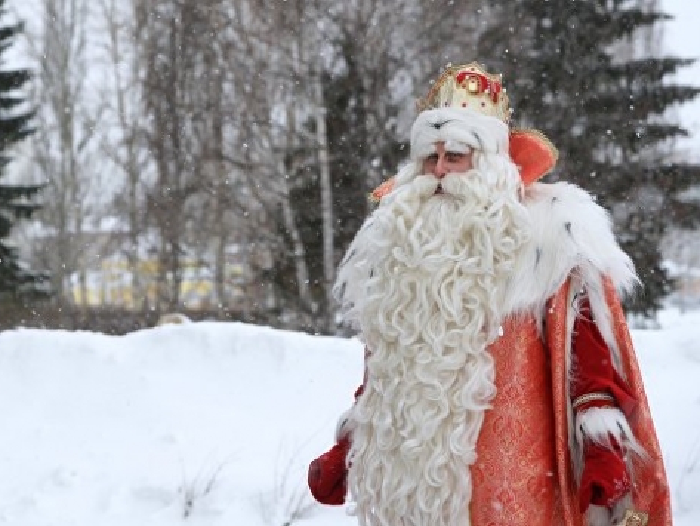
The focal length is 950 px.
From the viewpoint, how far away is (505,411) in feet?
8.35

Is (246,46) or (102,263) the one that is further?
(102,263)

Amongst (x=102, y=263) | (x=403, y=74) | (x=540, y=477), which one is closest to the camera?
(x=540, y=477)

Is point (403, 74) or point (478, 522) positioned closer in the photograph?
point (478, 522)

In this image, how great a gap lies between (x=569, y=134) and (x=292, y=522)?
33.1ft

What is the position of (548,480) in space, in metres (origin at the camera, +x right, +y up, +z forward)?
(0.53, -0.58, 2.54)

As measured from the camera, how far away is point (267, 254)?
1523 cm

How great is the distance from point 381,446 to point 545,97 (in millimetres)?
13298

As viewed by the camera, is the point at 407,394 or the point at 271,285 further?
the point at 271,285

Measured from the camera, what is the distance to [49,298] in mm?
17825

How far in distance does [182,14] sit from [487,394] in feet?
46.3

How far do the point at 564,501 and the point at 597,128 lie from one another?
1290cm

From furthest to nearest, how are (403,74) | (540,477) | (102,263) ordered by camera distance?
(102,263)
(403,74)
(540,477)

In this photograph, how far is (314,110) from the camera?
13.8 m

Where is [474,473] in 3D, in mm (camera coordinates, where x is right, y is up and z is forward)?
(332, -563, 2549)

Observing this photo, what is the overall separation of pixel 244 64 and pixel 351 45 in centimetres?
170

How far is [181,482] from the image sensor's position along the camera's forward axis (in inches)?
235

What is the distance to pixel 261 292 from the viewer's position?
15.3 metres

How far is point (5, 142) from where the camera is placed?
16.7 meters

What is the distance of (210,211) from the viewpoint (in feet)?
51.6

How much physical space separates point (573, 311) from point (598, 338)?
0.31 feet

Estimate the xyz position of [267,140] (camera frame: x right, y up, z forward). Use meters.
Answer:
(-1.26, 1.87, 14.39)

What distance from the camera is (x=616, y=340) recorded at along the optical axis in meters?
2.57
